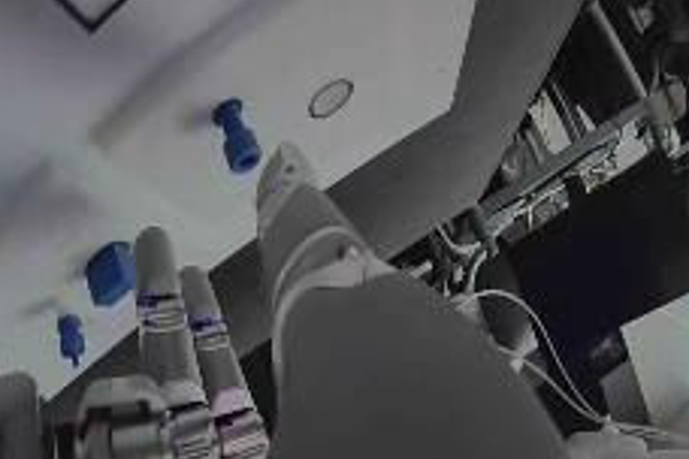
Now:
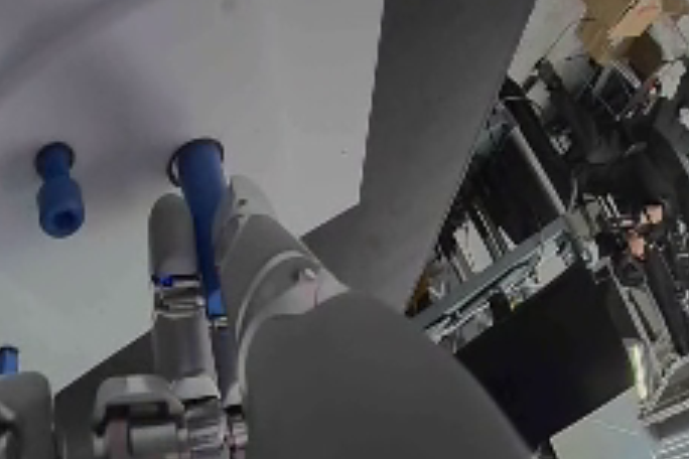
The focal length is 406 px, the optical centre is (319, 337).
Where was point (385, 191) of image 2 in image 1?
[473, 95]
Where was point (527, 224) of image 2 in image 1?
[606, 105]
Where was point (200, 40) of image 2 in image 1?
[345, 9]
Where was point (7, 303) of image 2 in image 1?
[168, 222]
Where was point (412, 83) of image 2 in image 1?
[504, 10]
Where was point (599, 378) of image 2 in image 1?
[674, 272]
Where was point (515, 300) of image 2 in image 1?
[591, 183]
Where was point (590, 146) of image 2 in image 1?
[674, 23]
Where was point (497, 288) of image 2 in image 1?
[573, 170]
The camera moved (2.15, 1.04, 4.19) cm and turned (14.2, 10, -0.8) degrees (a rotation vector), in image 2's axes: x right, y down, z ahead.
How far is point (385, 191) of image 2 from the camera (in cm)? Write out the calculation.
Match in image 1: (473, 95)
Lens distortion: too large to triangulate
Estimated depth ≈ 26.8 cm
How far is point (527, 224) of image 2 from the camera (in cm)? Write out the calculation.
Match in image 1: (606, 105)
Lens distortion: too large to triangulate
Estimated depth ≈ 128.1 cm
